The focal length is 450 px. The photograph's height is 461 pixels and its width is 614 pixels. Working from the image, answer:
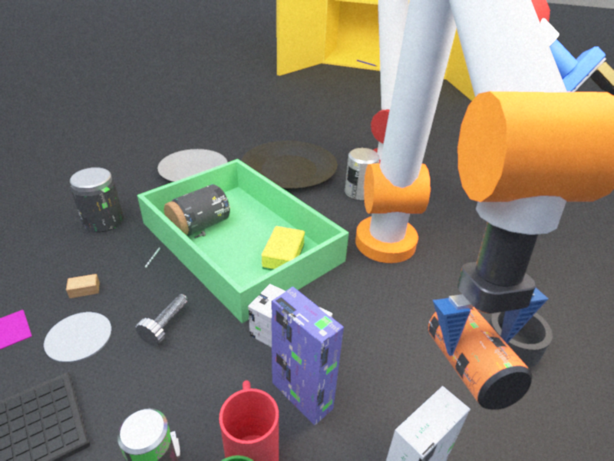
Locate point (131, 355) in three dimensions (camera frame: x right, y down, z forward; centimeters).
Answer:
(-28.5, 20.3, 73.4)

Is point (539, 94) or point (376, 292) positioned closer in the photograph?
point (539, 94)

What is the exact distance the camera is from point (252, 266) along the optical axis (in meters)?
0.91

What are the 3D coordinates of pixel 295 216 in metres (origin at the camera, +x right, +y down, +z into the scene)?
(-0.026, -0.031, 0.997)

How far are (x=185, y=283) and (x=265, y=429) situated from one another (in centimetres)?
35.5

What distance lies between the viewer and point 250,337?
0.77 metres

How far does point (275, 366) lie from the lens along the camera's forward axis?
666 millimetres

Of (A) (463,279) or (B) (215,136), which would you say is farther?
(B) (215,136)

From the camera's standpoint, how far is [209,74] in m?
1.81

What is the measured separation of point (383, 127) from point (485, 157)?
30.48 inches

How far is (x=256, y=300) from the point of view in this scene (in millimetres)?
738

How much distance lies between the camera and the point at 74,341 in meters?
0.75

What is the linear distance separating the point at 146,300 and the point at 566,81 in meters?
0.88

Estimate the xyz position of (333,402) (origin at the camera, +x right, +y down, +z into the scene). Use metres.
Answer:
(0.039, 0.252, 0.660)

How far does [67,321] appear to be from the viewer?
77.9 centimetres

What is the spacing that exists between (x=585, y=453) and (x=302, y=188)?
782 millimetres

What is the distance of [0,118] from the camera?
1.42m

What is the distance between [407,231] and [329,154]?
0.39 meters

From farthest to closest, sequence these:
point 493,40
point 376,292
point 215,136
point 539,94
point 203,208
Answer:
1. point 215,136
2. point 203,208
3. point 376,292
4. point 493,40
5. point 539,94

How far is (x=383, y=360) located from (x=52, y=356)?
0.53 m

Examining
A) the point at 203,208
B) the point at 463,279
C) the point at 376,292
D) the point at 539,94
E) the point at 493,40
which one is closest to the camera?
the point at 539,94

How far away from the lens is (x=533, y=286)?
46.8cm

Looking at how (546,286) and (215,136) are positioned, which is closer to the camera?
(546,286)
